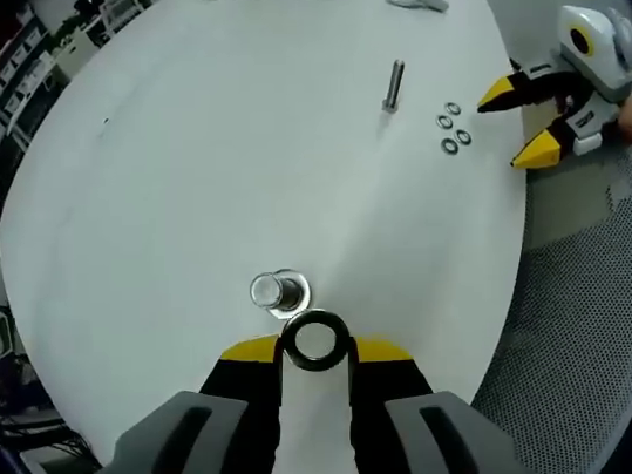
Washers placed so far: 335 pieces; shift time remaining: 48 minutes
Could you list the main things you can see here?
White table, metal rings, bolt, upright metal post, two grippers
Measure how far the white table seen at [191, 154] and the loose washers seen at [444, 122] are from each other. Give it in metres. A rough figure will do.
approximately 0.27 meters
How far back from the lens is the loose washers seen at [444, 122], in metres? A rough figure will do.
approximately 0.22 meters
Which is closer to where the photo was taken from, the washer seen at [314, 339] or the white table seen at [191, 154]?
the washer
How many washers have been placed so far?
335 pieces
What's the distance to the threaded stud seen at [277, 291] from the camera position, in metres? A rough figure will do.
approximately 0.12 meters
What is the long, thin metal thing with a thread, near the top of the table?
A bolt
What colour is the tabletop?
The tabletop is white.
